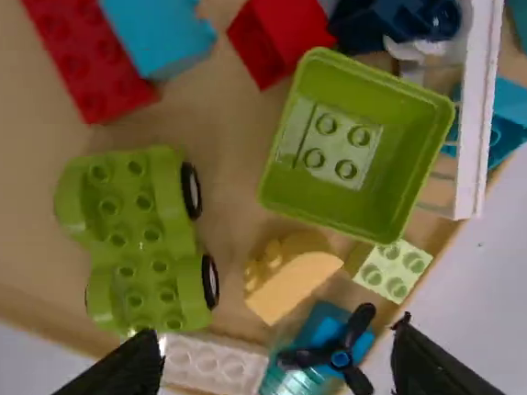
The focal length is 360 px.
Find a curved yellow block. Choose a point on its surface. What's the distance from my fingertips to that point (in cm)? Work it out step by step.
Where the fingertips would meet: at (276, 345), depth ≈ 9.5 cm
Curved yellow block: at (295, 265), depth ≈ 16.8 cm
Ahead = object depth - fingertip depth = 16.8 - 9.5 = 7.3 cm
Right of the fingertips ≈ 0.9 cm
Down from the fingertips ≈ -1.1 cm
Total distance = √(ahead² + right² + down²) = √(7.3² + 0.9² + (-1.1)²) = 7.4 cm
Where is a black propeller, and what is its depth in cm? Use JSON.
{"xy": [335, 355], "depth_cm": 18.9}
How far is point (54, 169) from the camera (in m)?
0.181
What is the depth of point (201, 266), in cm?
17.5
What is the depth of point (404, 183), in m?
0.151
